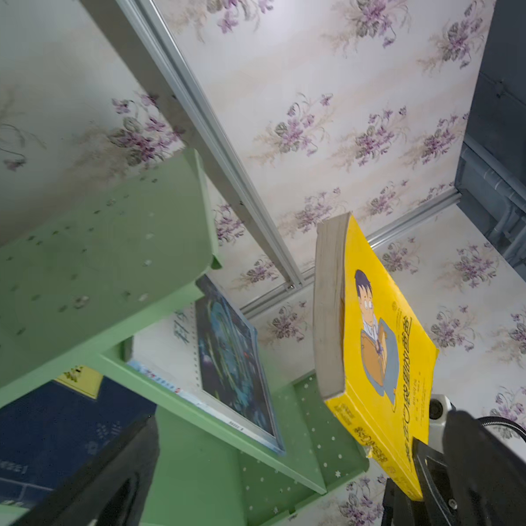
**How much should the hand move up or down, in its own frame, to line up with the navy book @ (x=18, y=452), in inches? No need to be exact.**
down by 5 in

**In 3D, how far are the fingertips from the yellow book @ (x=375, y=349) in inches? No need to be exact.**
6 in

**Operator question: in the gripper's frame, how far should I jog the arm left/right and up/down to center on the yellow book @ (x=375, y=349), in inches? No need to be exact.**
right by 2 in and down by 3 in

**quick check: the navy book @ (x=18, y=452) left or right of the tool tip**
left

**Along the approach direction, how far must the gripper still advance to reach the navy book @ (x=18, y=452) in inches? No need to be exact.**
3 in

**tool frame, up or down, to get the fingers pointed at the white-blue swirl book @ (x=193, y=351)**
down

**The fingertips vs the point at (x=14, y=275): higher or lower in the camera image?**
lower

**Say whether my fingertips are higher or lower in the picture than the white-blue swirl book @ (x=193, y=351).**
lower

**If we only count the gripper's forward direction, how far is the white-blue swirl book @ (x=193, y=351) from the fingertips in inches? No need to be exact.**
6 in

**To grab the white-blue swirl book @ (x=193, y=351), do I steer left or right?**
left

